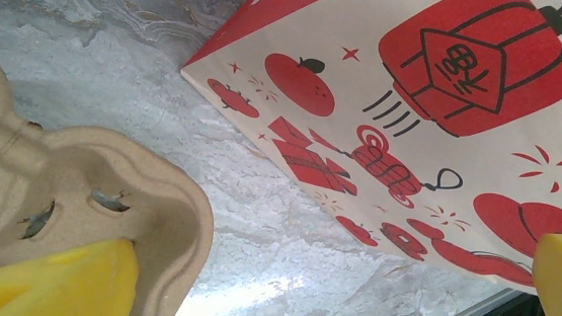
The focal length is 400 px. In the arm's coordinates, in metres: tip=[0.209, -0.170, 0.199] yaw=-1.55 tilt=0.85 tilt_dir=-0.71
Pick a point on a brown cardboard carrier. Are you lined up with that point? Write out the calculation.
Brown cardboard carrier: pixel (57, 175)
Where the gripper would land if lowered straight down: (167, 208)
Error right in the picture ≈ -0.050 m
Error up in the picture ≈ 0.017 m
Picture right, in the arm's axes = (cos(yaw), sin(yaw)) = (cos(-1.55), sin(-1.55)) = (0.021, -1.000)
Picture up, in the arm's axes = (-sin(yaw), cos(yaw)) = (1.000, 0.021)
Move = error right × picture right + error up × picture up = -0.050 × (0.021, -1.000) + 0.017 × (1.000, 0.021) = (0.016, 0.050) m
New position = tip + move = (0.209, -0.170) + (0.016, 0.050) = (0.225, -0.120) m
Distance to move = √(0.016² + 0.050²) = 0.052 m
Lined up (within 0.02 m)? 0.052 ≥ 0.02, so no
